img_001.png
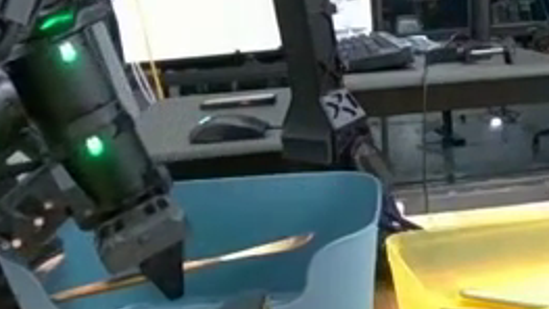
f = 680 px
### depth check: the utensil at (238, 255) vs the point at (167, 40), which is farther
the point at (167, 40)

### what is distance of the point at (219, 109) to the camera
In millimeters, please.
1343mm

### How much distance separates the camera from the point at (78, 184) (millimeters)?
459mm

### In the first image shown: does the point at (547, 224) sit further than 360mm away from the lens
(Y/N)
Y

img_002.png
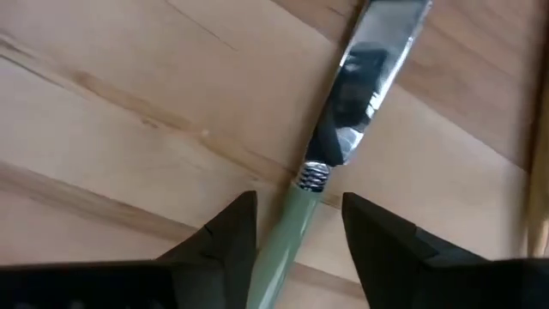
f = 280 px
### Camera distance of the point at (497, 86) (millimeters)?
92mm

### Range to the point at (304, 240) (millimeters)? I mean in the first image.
603mm

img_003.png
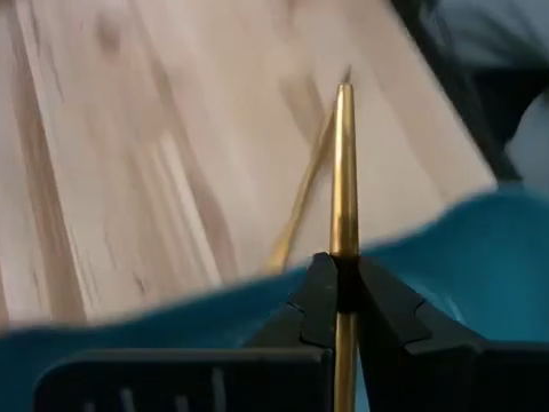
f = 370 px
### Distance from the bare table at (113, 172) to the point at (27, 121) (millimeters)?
85mm

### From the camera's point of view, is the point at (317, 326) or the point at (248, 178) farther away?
the point at (248, 178)

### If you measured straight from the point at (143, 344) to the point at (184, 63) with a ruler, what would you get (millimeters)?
229mm

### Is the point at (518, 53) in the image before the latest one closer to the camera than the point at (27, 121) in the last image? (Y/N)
Y

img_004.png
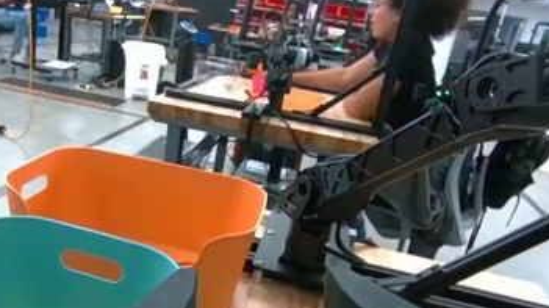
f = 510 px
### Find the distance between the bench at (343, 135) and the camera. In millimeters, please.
1611mm

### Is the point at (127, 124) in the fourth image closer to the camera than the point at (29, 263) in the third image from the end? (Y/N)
N

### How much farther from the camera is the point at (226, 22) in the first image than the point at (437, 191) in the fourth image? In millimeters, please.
1282mm

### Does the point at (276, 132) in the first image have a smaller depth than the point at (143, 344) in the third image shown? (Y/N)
N

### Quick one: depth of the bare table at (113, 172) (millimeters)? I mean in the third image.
293mm

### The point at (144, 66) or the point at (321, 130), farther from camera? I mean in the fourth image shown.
the point at (144, 66)

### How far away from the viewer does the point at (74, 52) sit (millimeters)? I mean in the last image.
5591mm

